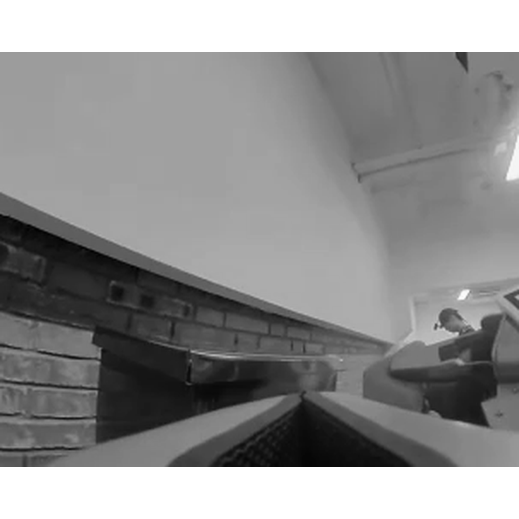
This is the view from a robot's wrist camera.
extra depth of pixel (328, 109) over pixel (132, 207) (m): 1.1
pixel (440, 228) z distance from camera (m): 2.6
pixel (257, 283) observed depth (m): 0.7
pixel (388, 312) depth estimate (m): 2.4
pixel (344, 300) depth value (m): 1.3
